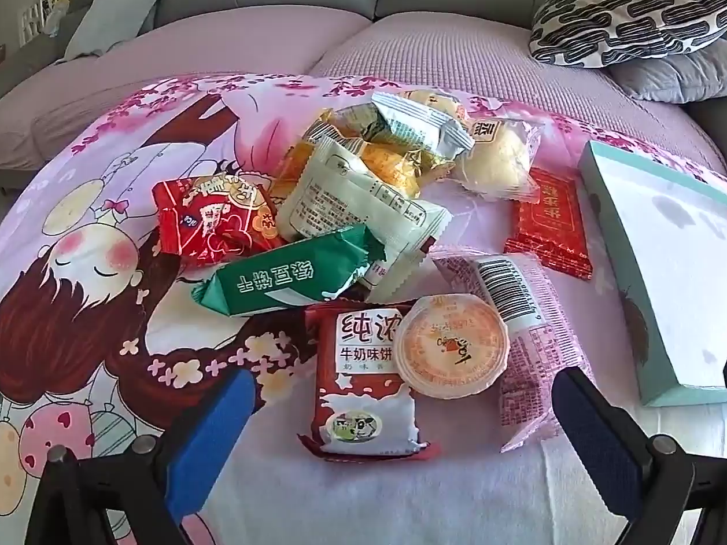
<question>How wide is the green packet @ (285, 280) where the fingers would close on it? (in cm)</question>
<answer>Looks like 2.6 centimeters.</answer>
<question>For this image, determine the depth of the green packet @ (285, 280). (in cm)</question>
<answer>It's about 14.4 centimeters away.</answer>
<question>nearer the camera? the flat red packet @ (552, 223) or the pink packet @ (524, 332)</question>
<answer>The pink packet is nearer the lens.</answer>
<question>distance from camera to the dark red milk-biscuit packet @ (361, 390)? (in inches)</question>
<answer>5.2 inches or so.</answer>
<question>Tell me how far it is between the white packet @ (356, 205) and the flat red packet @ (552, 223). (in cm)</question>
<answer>Roughly 13.2 centimeters.</answer>
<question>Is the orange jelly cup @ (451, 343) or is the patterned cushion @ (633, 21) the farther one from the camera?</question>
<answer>The patterned cushion is further away.</answer>
